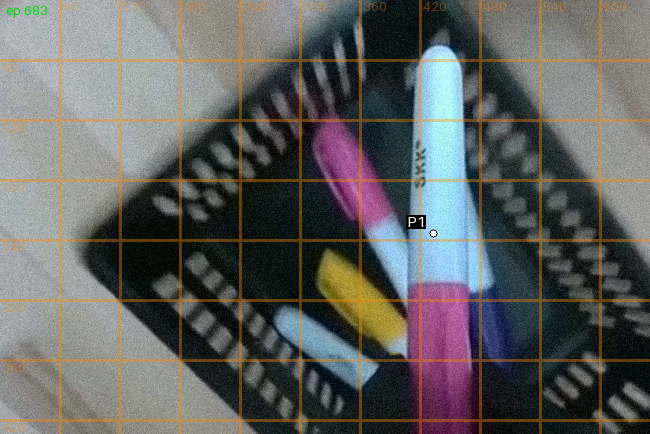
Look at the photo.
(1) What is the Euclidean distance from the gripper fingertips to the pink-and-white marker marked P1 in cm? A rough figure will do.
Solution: 3 cm
